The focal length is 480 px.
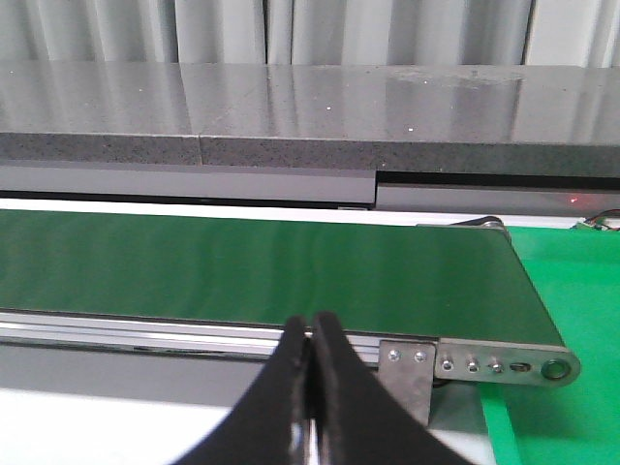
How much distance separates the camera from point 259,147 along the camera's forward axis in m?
0.587

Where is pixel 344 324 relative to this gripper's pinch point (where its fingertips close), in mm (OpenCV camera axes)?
(21, 34, 189)

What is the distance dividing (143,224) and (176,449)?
200 mm

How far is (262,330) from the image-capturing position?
304mm

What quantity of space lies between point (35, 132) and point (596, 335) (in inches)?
25.74

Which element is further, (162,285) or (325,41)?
(325,41)

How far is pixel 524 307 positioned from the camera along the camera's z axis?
31.7 cm

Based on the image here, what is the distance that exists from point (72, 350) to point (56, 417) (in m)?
0.068

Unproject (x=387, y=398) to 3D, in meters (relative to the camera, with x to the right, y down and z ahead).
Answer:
(0.013, 0.028, 0.077)

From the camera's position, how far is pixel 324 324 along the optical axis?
4.18 inches

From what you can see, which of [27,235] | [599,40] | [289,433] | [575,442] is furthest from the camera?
[599,40]

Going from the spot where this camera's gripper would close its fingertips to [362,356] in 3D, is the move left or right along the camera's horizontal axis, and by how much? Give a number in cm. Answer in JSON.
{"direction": "right", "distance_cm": 3.2}

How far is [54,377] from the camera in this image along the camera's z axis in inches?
14.40

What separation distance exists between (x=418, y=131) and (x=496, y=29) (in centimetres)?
63.5

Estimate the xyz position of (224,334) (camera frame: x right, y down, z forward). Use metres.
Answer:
(-0.053, 0.073, 0.309)

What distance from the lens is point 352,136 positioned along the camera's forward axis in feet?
1.915

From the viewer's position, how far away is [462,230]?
0.417 m

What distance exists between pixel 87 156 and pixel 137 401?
0.382 meters

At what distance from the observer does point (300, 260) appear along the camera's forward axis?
0.374 meters

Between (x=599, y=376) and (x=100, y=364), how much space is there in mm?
378

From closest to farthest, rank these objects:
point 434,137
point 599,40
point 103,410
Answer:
1. point 103,410
2. point 434,137
3. point 599,40

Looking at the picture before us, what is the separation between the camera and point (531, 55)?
1.070 metres

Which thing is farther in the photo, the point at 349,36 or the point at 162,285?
the point at 349,36

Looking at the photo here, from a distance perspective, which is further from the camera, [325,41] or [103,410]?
[325,41]

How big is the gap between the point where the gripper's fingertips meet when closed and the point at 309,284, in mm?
228

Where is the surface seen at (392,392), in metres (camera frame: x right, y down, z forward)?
(0.055, 0.111, 0.309)

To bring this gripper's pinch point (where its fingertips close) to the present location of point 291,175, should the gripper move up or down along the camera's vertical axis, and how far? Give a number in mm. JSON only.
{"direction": "up", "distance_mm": 90}
